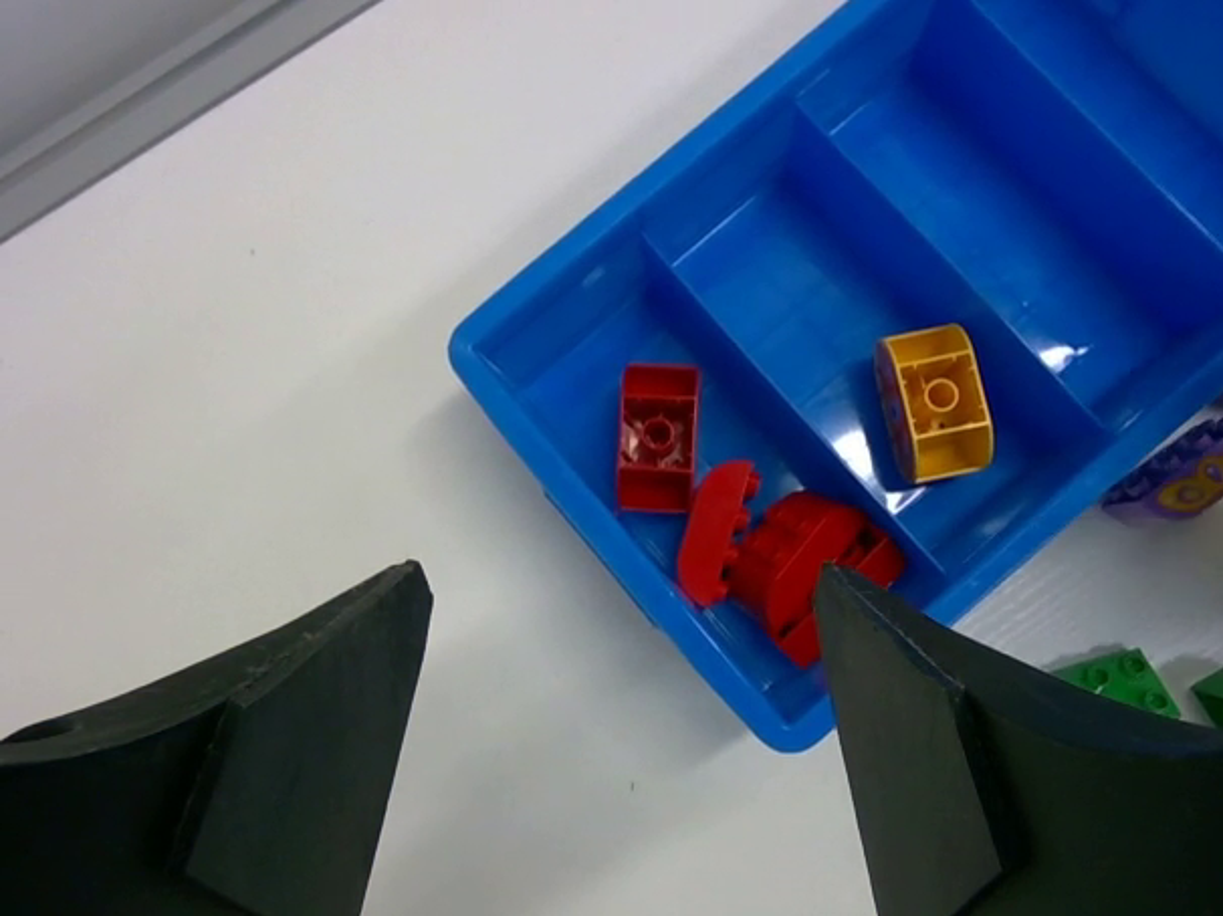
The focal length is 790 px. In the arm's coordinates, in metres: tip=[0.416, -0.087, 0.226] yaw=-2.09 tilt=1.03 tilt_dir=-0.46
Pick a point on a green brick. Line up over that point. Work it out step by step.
Green brick: at (1123, 676)
Where the gripper would land: (668, 594)
Gap right in the image ≈ 0.187 m
Gap up in the image ≈ -0.036 m
Image right, in the arm's axes = (cos(yaw), sin(yaw)) = (cos(-2.09), sin(-2.09)) = (-0.496, -0.868)
Image up, in the arm's axes = (-sin(yaw), cos(yaw)) = (0.868, -0.496)
Move = gap right * image right + gap up * image up = 0.187 * (-0.496, -0.868) + (-0.036) * (0.868, -0.496) = (-0.124, -0.144) m
Goal = tip + move = (0.416, -0.087) + (-0.124, -0.144) = (0.292, -0.231) m
Distance to move = sqrt((-0.124)^2 + (-0.144)^2) = 0.190 m
Lined up already (within 0.02 m)? 0.190 >= 0.02, so no
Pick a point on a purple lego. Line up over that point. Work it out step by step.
Purple lego: at (1221, 452)
Where the gripper would land: (668, 594)
Gap right in the image ≈ 0.226 m
Gap up in the image ≈ 0.056 m
Image right, in the arm's axes = (cos(yaw), sin(yaw)) = (cos(-2.09), sin(-2.09)) = (-0.496, -0.868)
Image up, in the arm's axes = (-sin(yaw), cos(yaw)) = (0.868, -0.496)
Move = gap right * image right + gap up * image up = 0.226 * (-0.496, -0.868) + 0.056 * (0.868, -0.496) = (-0.063, -0.224) m
Goal = tip + move = (0.416, -0.087) + (-0.063, -0.224) = (0.353, -0.311) m
Distance to move = sqrt((-0.063)^2 + (-0.224)^2) = 0.233 m
Lined up already (within 0.02 m)? 0.233 >= 0.02, so no
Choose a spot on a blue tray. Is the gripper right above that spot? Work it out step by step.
Blue tray: at (1056, 176)
Where the gripper would land: (668, 594)
Gap right in the image ≈ 0.168 m
Gap up in the image ≈ 0.179 m
Image right, in the arm's axes = (cos(yaw), sin(yaw)) = (cos(-2.09), sin(-2.09)) = (-0.496, -0.868)
Image up, in the arm's axes = (-sin(yaw), cos(yaw)) = (0.868, -0.496)
Move = gap right * image right + gap up * image up = 0.168 * (-0.496, -0.868) + 0.179 * (0.868, -0.496) = (0.072, -0.235) m
Goal = tip + move = (0.416, -0.087) + (0.072, -0.235) = (0.488, -0.322) m
Distance to move = sqrt(0.072^2 + (-0.235)^2) = 0.246 m
Lined up (within 0.02 m)? 0.246 >= 0.02, so no
